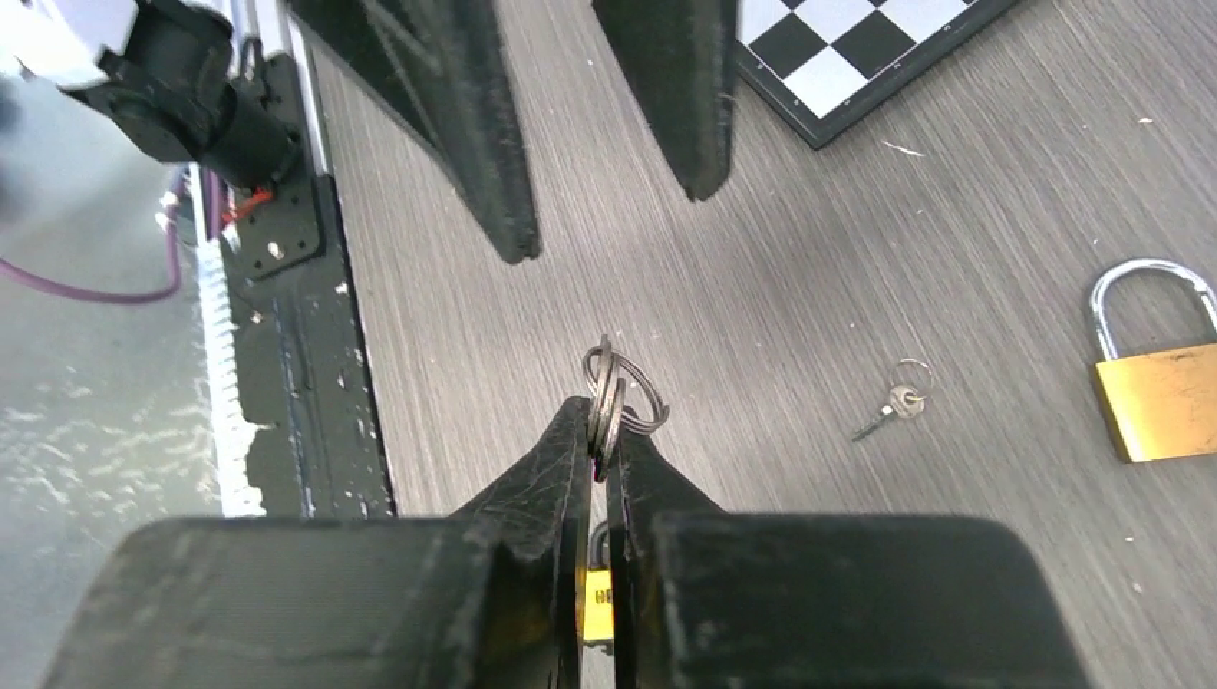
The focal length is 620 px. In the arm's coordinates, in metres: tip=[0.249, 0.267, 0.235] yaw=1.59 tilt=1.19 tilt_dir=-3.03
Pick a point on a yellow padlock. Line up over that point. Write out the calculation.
Yellow padlock: at (1156, 386)
Where the gripper would land: (700, 485)
Error right in the image ≈ 0.223 m
Error up in the image ≈ 0.040 m
Image right, in the arm's axes = (cos(yaw), sin(yaw)) = (cos(1.59), sin(1.59)) = (-0.019, 1.000)
Image up, in the arm's axes = (-sin(yaw), cos(yaw)) = (-1.000, -0.019)
Move = error right * image right + error up * image up = 0.223 * (-0.019, 1.000) + 0.040 * (-1.000, -0.019) = (-0.044, 0.222) m
New position = tip + move = (0.249, 0.267) + (-0.044, 0.222) = (0.205, 0.489) m
Distance to move = sqrt((-0.044)^2 + 0.222^2) = 0.226 m
Lined up to begin with (within 0.02 m)? 0.226 >= 0.02, so no
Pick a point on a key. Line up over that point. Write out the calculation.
Key: at (906, 401)
Where the gripper would land: (700, 485)
Error right in the image ≈ 0.114 m
Error up in the image ≈ 0.043 m
Image right, in the arm's axes = (cos(yaw), sin(yaw)) = (cos(1.59), sin(1.59)) = (-0.019, 1.000)
Image up, in the arm's axes = (-sin(yaw), cos(yaw)) = (-1.000, -0.019)
Move = error right * image right + error up * image up = 0.114 * (-0.019, 1.000) + 0.043 * (-1.000, -0.019) = (-0.045, 0.113) m
New position = tip + move = (0.249, 0.267) + (-0.045, 0.113) = (0.204, 0.380) m
Distance to move = sqrt((-0.045)^2 + 0.113^2) = 0.122 m
Lined up to begin with (within 0.02 m)? 0.122 >= 0.02, so no
